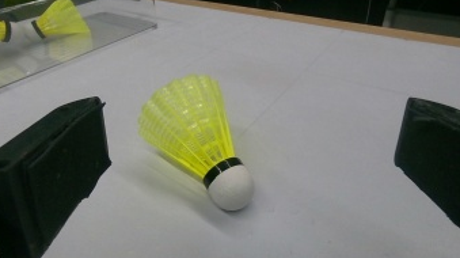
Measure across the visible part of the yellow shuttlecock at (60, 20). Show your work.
Real size ~ 4.7 cm
Edge pixels: (40, 34), (76, 10)
Apparent size = sqrt((76 - 40)**2 + (34 - 10)**2) = 43 px
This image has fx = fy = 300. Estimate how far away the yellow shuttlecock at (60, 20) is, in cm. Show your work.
Distance from the camera = focal length * real size / apparent size = 300 * 4.7 / 43 = 32.8 cm
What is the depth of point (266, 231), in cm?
16.3
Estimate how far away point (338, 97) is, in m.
0.276
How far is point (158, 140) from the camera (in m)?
0.188
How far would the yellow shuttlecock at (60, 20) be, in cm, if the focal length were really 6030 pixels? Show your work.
Distance from the camera = focal length * real size / apparent size = 6030 * 4.7 / 43 = 659.1 cm
